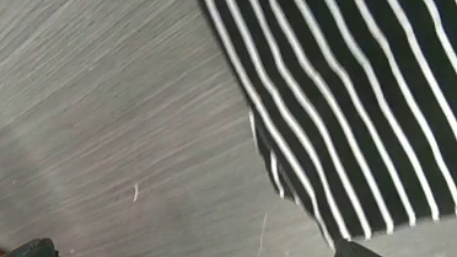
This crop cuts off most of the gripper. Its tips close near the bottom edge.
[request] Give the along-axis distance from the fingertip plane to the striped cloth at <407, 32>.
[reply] Around 7.0 centimeters.
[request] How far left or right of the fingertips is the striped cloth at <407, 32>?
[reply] 7.6 centimeters right.
